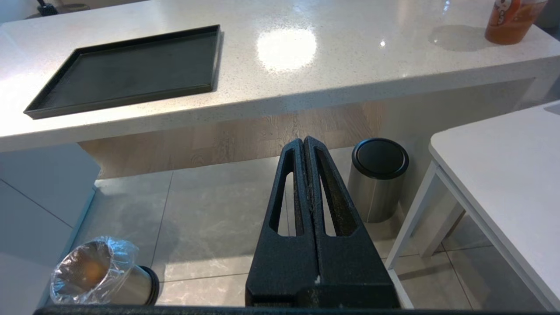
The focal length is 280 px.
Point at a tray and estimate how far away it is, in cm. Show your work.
Pixel: (56, 102)
Edge pixels: (44, 86), (220, 57)
Size in the image = √((220 - 44)² + (86 - 57)²) = 178 px
Actual size ≈ 36.9 cm
Distance = focal length × actual size / size in the image = 280 × 36.9 / 178 = 58.0 cm
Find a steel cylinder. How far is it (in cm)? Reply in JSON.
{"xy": [378, 179], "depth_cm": 97.9}
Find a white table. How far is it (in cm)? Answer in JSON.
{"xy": [503, 174], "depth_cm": 43.4}
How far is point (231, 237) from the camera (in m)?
1.214
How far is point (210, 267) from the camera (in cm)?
114.4
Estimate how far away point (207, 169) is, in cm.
148.6
